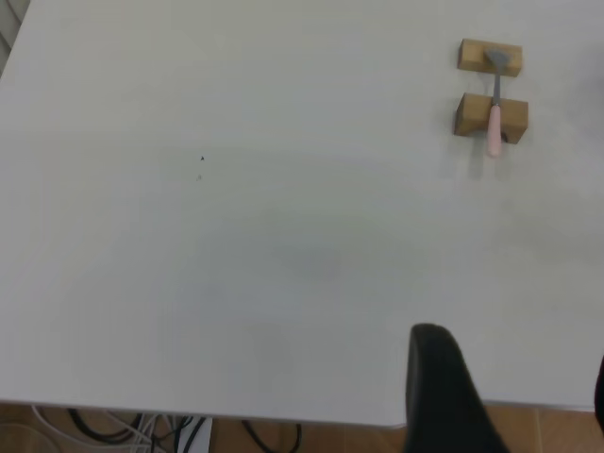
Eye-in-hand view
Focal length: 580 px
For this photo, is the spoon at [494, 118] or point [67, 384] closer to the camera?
Point [67, 384] sits closer.
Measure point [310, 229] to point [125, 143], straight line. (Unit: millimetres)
Somewhere around 196 millimetres.
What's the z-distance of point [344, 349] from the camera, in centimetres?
Around 46.5 centimetres.
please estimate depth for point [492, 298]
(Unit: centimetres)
48.8 centimetres, roughly.
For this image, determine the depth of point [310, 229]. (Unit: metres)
The depth is 0.512 metres.
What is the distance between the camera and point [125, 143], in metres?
About 0.548 metres.
